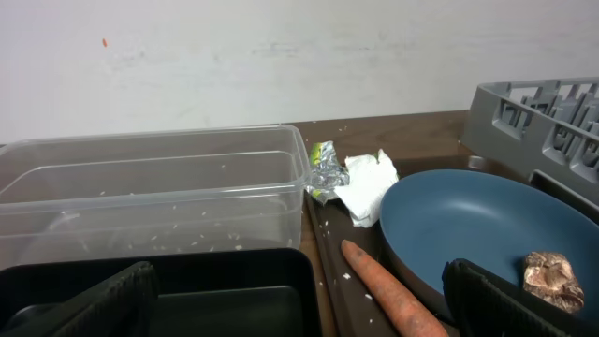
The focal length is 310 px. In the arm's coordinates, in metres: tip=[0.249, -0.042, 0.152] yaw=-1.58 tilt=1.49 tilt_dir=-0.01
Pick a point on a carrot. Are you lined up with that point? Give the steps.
Carrot: at (415, 322)
Going straight down, the gripper lands: below the picture
Error right in the picture ≈ 0.087 m
Error up in the picture ≈ 0.070 m
Picture right, in the arm's axes = (cos(yaw), sin(yaw)) = (cos(-1.58), sin(-1.58)) = (-0.009, -1.000)
Picture up, in the arm's axes = (-sin(yaw), cos(yaw)) = (1.000, -0.009)
Move = error right × picture right + error up × picture up = 0.087 × (-0.009, -1.000) + 0.070 × (1.000, -0.009) = (0.069, -0.088) m
Goal = tip + move = (0.249, -0.042) + (0.069, -0.088) = (0.318, -0.130) m
Distance to move = √(0.069² + (-0.088)²) = 0.112 m
Lined up (within 0.02 m)? 0.112 ≥ 0.02, so no
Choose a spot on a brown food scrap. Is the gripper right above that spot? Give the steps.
Brown food scrap: at (549, 279)
Going straight down, the gripper lands: below the picture
Error right in the picture ≈ 0.219 m
Error up in the picture ≈ 0.112 m
Picture right, in the arm's axes = (cos(yaw), sin(yaw)) = (cos(-1.58), sin(-1.58)) = (-0.009, -1.000)
Picture up, in the arm's axes = (-sin(yaw), cos(yaw)) = (1.000, -0.009)
Move = error right × picture right + error up × picture up = 0.219 × (-0.009, -1.000) + 0.112 × (1.000, -0.009) = (0.110, -0.220) m
Goal = tip + move = (0.249, -0.042) + (0.110, -0.220) = (0.359, -0.262) m
Distance to move = √(0.110² + (-0.220)²) = 0.246 m
Lined up (within 0.02 m)? 0.246 ≥ 0.02, so no
